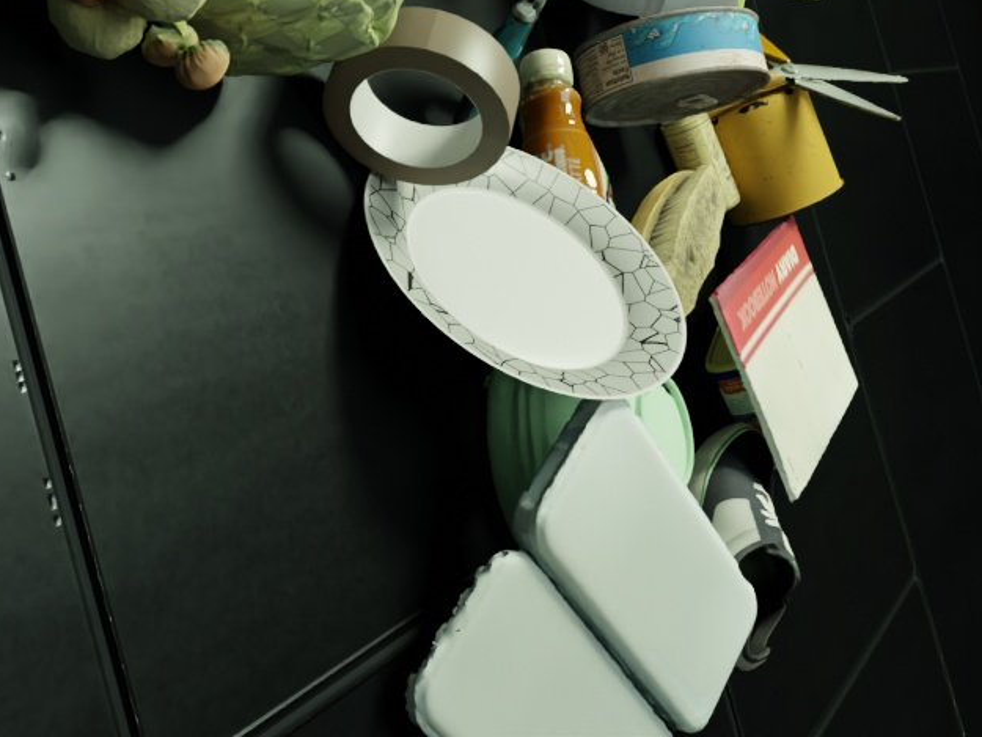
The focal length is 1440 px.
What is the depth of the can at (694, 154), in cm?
111.5
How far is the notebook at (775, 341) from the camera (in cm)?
106.0
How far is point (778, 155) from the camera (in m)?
1.130
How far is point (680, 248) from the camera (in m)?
0.993
